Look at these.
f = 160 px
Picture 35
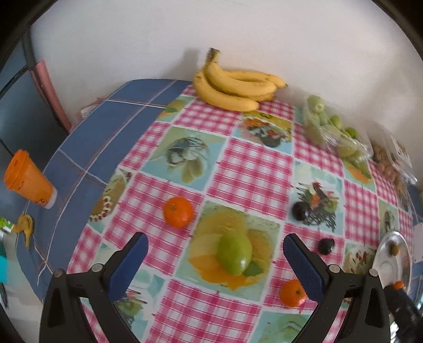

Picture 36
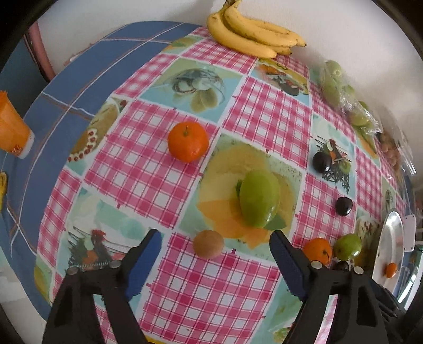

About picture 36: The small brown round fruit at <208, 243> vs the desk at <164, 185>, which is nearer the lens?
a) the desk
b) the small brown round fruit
b
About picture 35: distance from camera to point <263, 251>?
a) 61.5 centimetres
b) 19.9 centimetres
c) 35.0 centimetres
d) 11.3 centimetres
b
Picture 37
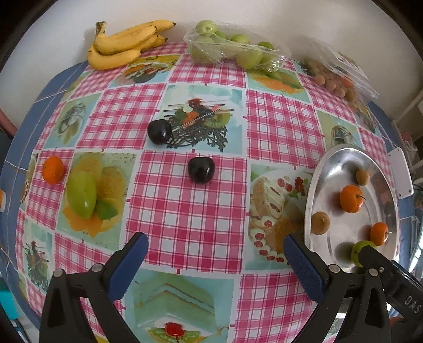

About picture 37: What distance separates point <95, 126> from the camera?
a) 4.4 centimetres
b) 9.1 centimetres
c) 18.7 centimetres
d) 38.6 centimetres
c
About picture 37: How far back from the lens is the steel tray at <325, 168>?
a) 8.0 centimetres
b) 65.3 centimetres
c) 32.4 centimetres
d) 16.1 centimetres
d
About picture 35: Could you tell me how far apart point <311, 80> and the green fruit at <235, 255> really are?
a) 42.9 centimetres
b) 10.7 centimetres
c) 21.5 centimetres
a
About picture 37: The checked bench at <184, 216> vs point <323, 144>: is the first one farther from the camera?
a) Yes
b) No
b
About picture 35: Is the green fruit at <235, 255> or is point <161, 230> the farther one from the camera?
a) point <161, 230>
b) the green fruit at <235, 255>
a
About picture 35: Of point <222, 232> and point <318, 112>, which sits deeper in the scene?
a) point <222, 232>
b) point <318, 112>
b
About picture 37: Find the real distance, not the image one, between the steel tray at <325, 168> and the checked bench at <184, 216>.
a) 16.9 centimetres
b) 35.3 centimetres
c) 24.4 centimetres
a
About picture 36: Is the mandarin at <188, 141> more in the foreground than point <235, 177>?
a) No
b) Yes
b
